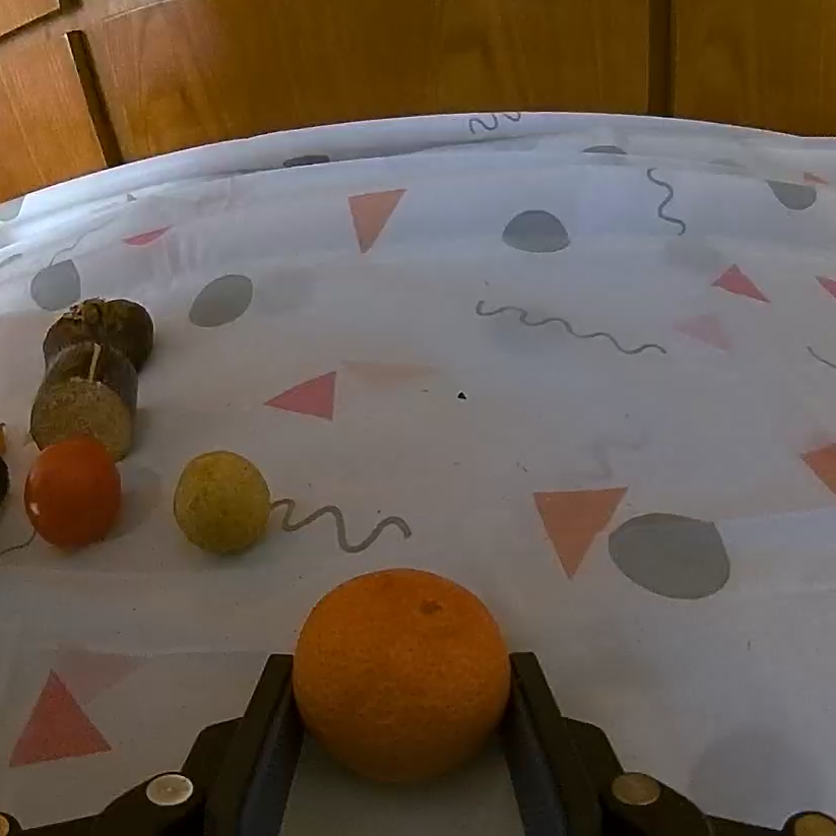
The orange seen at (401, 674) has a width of 37 mm.
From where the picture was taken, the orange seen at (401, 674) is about 96 mm away.
